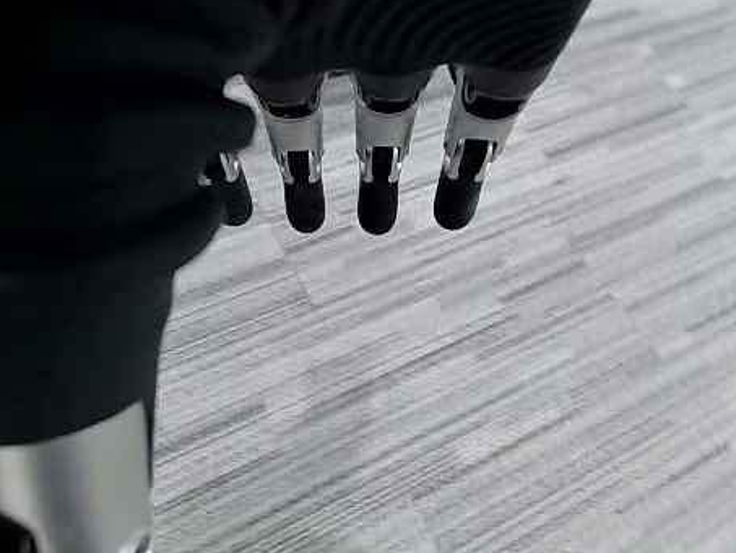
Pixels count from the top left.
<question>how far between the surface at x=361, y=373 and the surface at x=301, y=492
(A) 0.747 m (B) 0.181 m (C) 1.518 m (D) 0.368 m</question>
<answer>B</answer>
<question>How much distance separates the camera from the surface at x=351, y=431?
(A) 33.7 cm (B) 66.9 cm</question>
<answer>B</answer>
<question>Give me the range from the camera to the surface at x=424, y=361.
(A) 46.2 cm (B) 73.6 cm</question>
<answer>B</answer>
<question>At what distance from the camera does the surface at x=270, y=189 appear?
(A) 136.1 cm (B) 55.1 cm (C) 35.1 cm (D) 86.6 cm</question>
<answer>D</answer>
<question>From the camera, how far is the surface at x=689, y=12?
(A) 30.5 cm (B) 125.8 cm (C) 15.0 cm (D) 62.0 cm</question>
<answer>B</answer>
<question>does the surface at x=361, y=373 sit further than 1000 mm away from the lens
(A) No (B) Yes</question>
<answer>A</answer>
